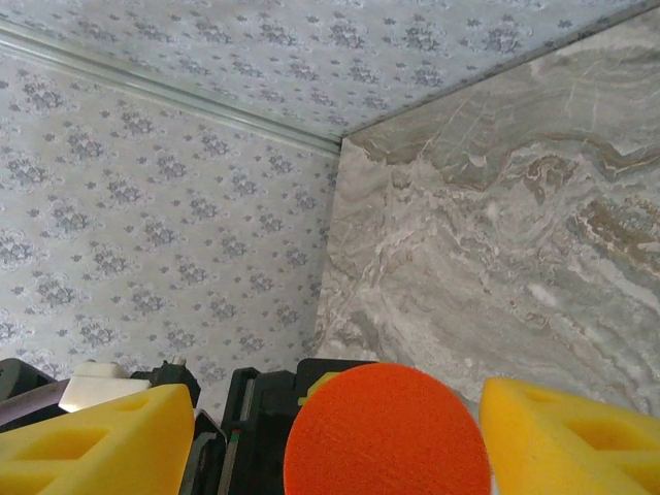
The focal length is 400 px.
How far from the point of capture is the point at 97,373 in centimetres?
13.9

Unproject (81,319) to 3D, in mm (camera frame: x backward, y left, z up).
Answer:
(-627, 391, -112)

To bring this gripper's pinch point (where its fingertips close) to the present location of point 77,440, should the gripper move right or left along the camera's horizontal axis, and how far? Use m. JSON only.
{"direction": "left", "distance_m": 0.047}

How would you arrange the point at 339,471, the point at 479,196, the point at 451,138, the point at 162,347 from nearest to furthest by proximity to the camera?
the point at 339,471
the point at 479,196
the point at 451,138
the point at 162,347

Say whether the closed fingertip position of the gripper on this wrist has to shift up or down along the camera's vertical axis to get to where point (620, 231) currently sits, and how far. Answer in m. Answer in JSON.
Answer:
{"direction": "up", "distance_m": 0.049}

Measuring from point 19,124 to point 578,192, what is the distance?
731mm

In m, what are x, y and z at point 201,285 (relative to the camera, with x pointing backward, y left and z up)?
(-0.718, 0.232, -0.066)

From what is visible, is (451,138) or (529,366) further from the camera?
(451,138)

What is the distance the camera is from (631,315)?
32.0cm

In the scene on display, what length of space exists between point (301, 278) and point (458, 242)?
1.300ft

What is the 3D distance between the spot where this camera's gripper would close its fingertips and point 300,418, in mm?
19

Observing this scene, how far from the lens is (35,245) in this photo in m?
0.596

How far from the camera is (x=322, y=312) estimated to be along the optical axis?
741 millimetres

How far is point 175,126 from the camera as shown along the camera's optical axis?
2.266ft

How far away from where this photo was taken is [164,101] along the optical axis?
67.8cm

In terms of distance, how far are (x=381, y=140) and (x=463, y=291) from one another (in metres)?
0.310

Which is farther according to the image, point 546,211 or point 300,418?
point 546,211

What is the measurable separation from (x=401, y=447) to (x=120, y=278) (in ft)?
2.173

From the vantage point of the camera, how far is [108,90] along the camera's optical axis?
0.638m

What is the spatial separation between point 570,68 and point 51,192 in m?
0.702

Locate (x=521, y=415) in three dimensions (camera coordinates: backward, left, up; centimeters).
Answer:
(-7.5, -3.6, -3.1)

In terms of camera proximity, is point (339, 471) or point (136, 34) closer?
point (339, 471)

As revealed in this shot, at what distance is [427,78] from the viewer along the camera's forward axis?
538mm

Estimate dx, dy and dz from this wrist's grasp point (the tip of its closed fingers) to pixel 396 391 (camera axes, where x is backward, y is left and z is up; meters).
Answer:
(-0.013, -0.016, -0.002)

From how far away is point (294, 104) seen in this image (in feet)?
2.269

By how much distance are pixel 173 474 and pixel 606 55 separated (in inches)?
18.31

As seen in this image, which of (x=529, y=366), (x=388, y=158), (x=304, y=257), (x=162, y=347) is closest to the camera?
(x=529, y=366)
